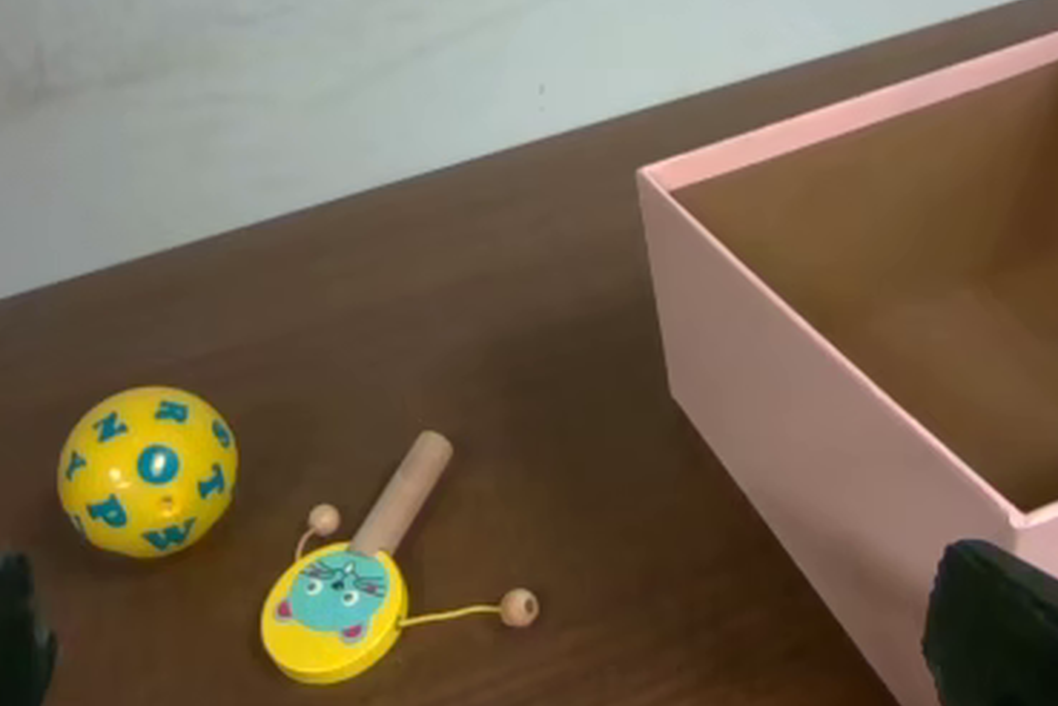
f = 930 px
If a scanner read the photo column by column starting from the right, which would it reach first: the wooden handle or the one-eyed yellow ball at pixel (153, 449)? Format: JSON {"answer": "the wooden handle"}
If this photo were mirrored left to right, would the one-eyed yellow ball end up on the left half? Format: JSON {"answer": "no"}
